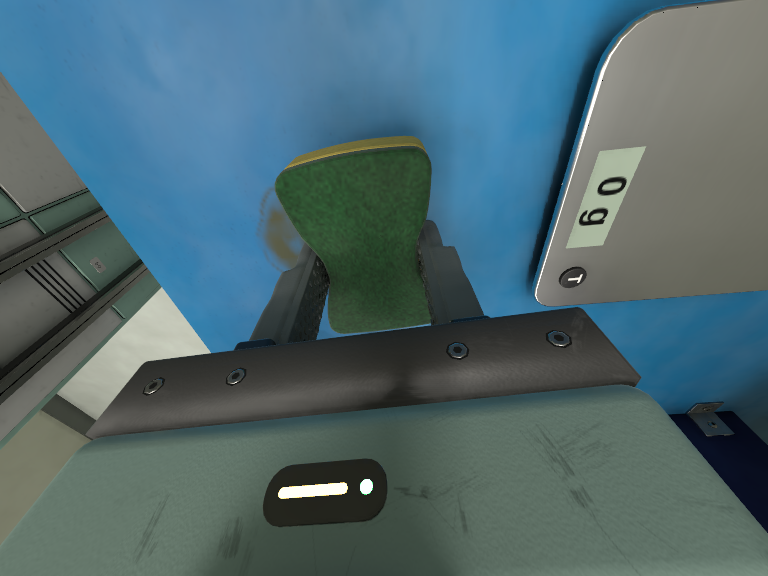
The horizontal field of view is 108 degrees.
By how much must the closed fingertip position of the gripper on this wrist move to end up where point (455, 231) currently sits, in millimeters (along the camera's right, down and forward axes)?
(57, -17, 47)

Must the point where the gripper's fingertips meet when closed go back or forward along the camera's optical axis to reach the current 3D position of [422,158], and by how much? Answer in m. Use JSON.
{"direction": "back", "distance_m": 0.045}

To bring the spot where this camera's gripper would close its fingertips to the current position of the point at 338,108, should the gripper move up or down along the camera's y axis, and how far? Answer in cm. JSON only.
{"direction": "up", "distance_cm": 7.5}

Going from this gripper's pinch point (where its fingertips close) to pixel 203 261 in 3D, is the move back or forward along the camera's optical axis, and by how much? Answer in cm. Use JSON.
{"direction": "forward", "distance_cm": 6.0}

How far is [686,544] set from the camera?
1.27 inches

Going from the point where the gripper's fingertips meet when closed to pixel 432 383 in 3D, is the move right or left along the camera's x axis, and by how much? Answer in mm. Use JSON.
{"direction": "right", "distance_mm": 16}

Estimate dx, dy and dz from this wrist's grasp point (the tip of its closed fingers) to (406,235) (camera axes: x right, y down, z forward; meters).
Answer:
(0.017, -0.001, -0.026)

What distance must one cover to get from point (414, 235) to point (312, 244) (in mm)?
46

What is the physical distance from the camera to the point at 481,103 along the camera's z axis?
0.496ft

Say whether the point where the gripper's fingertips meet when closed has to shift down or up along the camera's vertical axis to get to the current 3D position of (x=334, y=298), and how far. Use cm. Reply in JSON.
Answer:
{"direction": "down", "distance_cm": 2.8}

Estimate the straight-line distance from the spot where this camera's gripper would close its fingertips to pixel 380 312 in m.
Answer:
0.037

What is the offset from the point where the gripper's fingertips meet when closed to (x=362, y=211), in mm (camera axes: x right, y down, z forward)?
(-3, -10, -32)

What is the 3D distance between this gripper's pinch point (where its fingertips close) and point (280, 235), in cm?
8.3

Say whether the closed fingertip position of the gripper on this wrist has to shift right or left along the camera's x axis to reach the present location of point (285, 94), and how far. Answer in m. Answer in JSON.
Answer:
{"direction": "left", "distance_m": 0.045}

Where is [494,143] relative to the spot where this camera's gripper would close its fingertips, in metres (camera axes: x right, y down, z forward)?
(0.071, -0.062, 0.013)

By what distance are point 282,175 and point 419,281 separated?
0.077 m

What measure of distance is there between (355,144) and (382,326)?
9.5cm

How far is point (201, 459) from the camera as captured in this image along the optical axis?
0.163 ft

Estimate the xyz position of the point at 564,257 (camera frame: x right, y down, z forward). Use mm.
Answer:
(124, -21, 191)

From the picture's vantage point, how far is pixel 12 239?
0.481 meters
